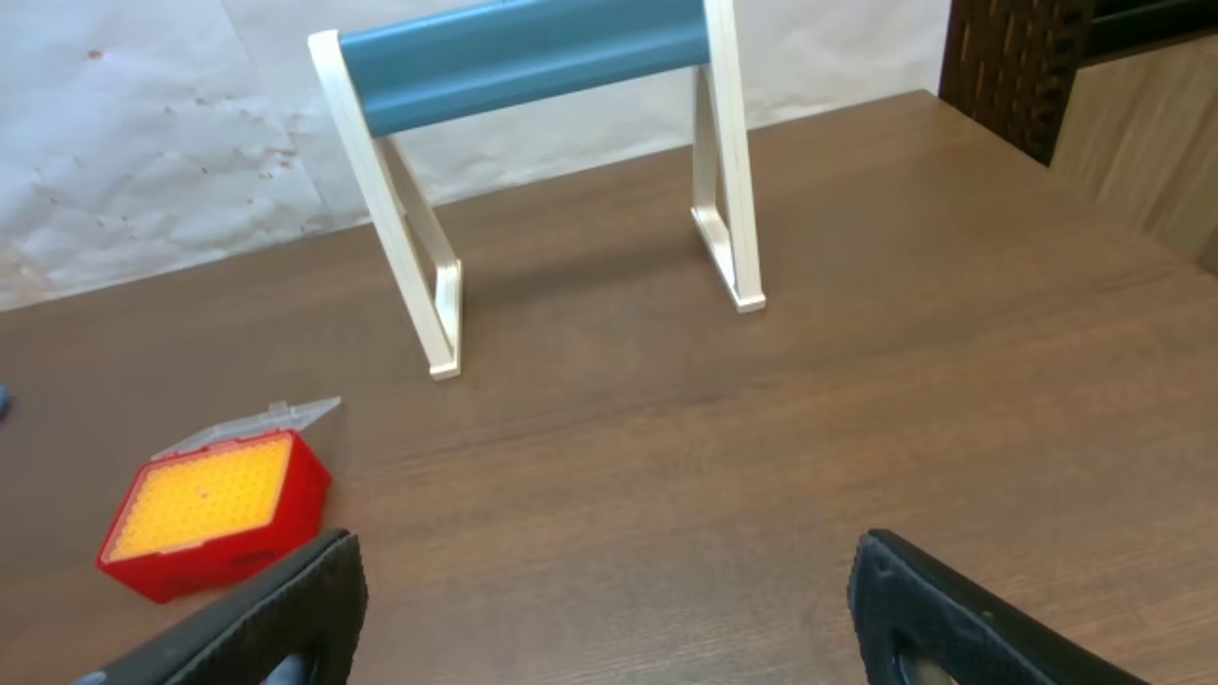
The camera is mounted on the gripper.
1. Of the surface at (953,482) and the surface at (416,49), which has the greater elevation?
The surface at (416,49)
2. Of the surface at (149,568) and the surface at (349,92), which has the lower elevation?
The surface at (149,568)
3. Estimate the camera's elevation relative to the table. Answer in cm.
~39.1 cm
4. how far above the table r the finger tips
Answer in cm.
~30.0 cm
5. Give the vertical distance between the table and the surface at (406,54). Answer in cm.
~25.4 cm
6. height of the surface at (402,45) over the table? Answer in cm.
~26.1 cm
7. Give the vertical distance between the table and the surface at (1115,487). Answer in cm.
~0.0 cm
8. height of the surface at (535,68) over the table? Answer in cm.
~22.9 cm
